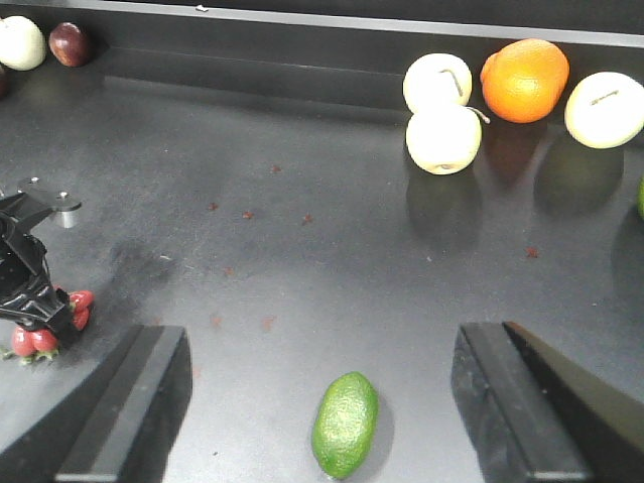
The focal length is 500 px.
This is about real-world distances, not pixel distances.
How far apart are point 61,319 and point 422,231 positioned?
1.238 feet

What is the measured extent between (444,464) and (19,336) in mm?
416

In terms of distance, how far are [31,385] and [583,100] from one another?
0.647m

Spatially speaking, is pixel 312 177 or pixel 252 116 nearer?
pixel 312 177

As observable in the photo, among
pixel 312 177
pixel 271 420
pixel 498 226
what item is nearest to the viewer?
pixel 271 420

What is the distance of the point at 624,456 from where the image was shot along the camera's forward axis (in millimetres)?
63

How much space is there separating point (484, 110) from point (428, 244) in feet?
0.721

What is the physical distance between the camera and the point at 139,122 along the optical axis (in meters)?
0.717

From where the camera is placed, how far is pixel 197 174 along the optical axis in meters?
0.645

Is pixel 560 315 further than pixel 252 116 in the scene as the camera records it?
No

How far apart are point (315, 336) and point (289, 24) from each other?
1.459ft

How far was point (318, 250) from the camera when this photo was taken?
1.818ft

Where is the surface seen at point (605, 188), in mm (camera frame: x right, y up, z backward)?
(311, 59, -552)

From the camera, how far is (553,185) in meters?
0.564

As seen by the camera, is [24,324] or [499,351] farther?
[24,324]

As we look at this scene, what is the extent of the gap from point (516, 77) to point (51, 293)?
1.757ft

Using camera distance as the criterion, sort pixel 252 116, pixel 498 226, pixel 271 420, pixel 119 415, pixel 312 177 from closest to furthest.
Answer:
pixel 119 415 < pixel 271 420 < pixel 498 226 < pixel 312 177 < pixel 252 116

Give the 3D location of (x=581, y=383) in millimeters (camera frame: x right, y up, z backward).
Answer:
(42, -23, -83)

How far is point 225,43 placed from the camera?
754 mm

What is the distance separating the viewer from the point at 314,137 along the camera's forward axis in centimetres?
65.6

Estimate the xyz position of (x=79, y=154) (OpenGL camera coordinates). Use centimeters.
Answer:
(-33.7, 12.1, -69.3)

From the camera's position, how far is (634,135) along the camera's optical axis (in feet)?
1.801

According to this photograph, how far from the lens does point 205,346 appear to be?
50.7cm
